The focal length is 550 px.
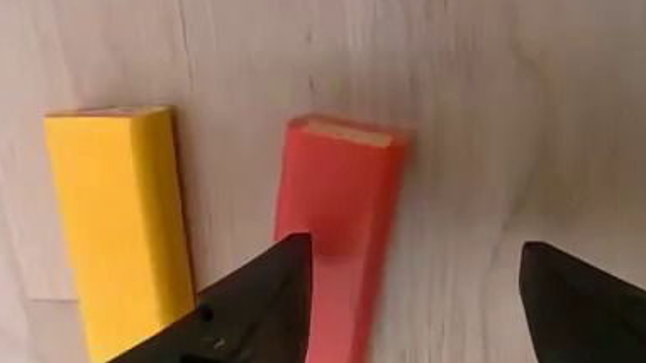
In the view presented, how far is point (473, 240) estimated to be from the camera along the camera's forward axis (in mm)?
122

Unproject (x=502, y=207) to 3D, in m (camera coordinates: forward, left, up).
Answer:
(0.119, -0.040, -0.006)

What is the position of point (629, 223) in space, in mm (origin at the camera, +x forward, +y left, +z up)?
(112, -66, -9)

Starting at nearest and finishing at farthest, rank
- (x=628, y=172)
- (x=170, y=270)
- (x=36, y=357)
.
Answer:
(x=628, y=172) < (x=170, y=270) < (x=36, y=357)

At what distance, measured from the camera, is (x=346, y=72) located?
0.118 meters

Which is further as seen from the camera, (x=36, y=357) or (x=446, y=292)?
(x=36, y=357)

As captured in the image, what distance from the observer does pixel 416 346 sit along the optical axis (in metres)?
0.134

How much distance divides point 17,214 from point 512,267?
126mm

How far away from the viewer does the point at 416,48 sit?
113 mm

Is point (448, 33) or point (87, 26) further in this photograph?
point (87, 26)

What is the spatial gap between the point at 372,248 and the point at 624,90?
6.1 cm

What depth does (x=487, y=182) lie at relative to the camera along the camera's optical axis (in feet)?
0.386

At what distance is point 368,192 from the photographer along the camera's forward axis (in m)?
0.110

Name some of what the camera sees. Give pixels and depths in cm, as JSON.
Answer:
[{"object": "red block", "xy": [336, 268], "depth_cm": 11.8}, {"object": "yellow block", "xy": [133, 228], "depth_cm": 12.4}]

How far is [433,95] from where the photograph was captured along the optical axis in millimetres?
115

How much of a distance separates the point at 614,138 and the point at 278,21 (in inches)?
2.95

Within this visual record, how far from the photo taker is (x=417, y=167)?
0.396 ft

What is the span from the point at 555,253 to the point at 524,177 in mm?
25
